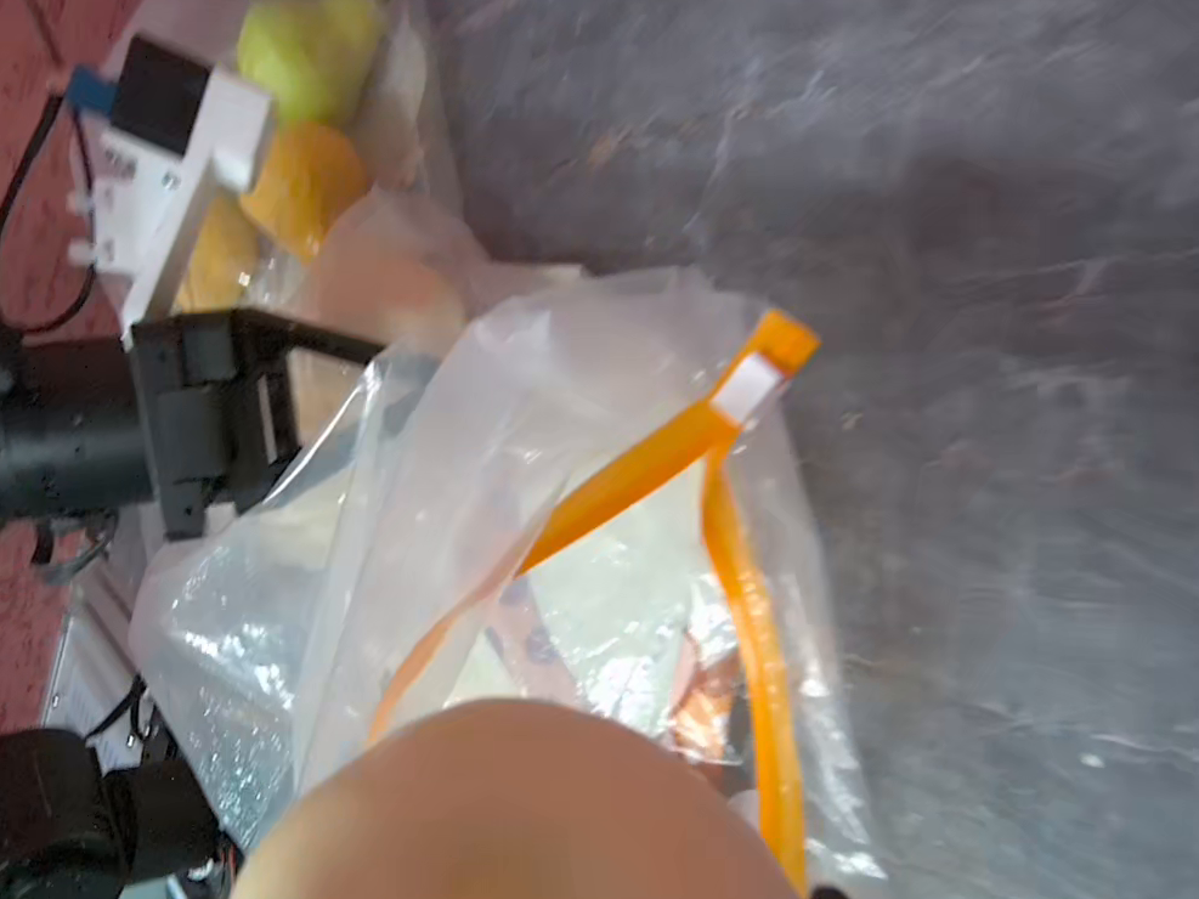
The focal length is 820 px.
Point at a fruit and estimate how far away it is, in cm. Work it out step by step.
Position in the image: (309, 39)
Edges: (237, 56), (374, 56)
Size in pixels = 374 - 237 = 137 px
Real size: about 7.5 cm
Depth = focal length * real size / size in pixels = 820 * 7.5 / 137 = 44.9 cm
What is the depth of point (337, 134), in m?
0.448
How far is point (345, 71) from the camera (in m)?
0.463
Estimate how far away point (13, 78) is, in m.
0.585
